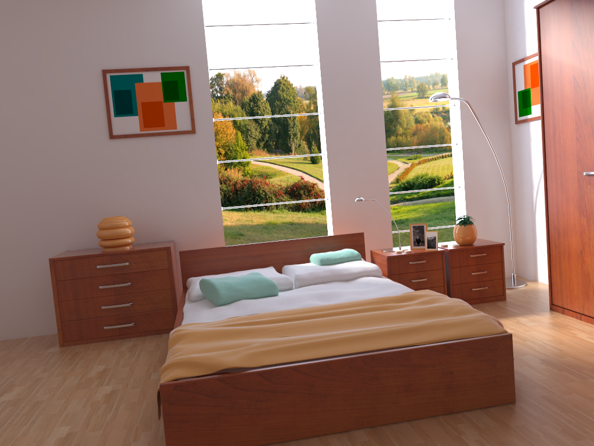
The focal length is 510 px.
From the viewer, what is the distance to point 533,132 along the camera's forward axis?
4.18 meters

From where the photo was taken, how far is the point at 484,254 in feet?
12.3

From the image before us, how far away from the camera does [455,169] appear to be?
180 inches

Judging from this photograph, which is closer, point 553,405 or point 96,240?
point 553,405

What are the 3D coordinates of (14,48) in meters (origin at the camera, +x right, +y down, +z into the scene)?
(-2.06, -1.27, 3.76)

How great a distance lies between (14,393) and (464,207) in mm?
3589

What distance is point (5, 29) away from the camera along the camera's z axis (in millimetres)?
3739

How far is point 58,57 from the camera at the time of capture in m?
3.81

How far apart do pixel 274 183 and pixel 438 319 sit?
4.13 meters

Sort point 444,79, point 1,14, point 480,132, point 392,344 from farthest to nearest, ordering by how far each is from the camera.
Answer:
point 444,79 > point 480,132 > point 1,14 > point 392,344

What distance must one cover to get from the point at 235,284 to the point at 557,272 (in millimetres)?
2087

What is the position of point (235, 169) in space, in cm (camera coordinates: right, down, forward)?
(-73, -64, 615)

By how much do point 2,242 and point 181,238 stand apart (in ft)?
4.25

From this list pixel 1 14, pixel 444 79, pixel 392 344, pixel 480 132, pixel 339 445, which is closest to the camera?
pixel 339 445

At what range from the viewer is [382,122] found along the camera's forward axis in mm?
4279

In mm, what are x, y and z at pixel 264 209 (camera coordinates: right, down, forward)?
(-398, -159, 6251)

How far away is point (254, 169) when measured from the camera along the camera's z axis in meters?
6.20

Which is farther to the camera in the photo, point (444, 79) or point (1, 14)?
point (444, 79)

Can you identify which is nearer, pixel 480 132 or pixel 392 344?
pixel 392 344

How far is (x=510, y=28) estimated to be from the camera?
435cm

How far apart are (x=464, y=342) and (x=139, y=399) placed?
1.57 metres

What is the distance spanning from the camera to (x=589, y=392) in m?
2.19

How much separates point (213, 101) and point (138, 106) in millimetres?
2185
